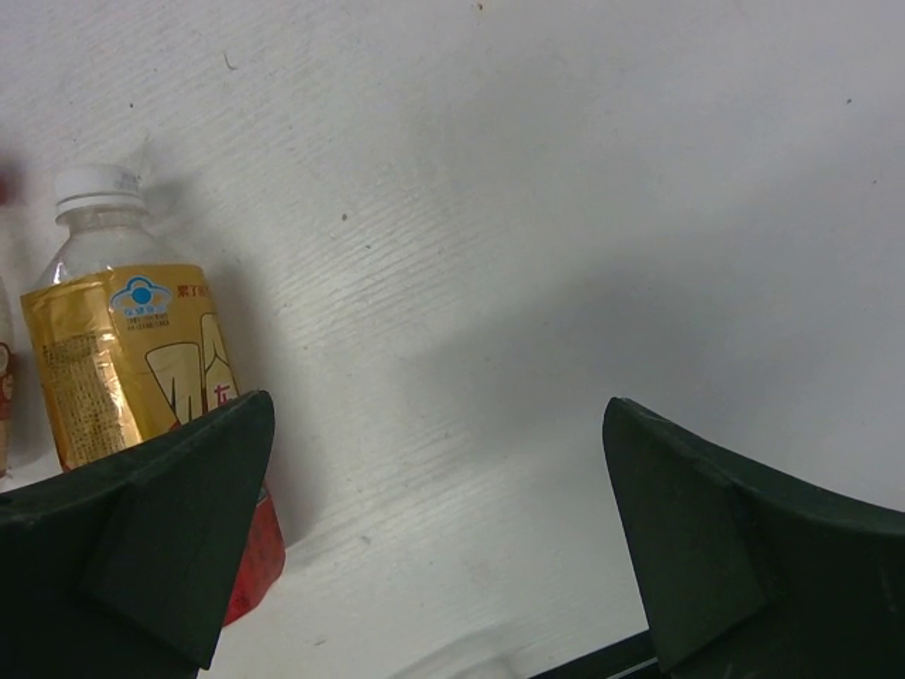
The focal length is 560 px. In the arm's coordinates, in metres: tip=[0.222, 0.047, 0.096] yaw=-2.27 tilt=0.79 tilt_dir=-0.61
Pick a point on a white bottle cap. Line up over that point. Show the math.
White bottle cap: at (82, 184)
Where the gripper would land: (461, 363)
Error right in the image: about -0.138 m
Error up in the image: about 0.071 m
Image right, in the arm's axes = (cos(yaw), sin(yaw)) = (cos(-2.27), sin(-2.27)) = (-0.644, -0.765)
Image up, in the arm's axes = (-sin(yaw), cos(yaw)) = (0.765, -0.644)
Move = error right * image right + error up * image up = -0.138 * (-0.644, -0.765) + 0.071 * (0.765, -0.644) = (0.143, 0.060) m
Goal = tip + move = (0.222, 0.047) + (0.143, 0.060) = (0.365, 0.107) m
Length of the move = sqrt(0.143^2 + 0.060^2) = 0.155 m
Lined up to begin with (within 0.02 m)? 0.155 >= 0.02, so no
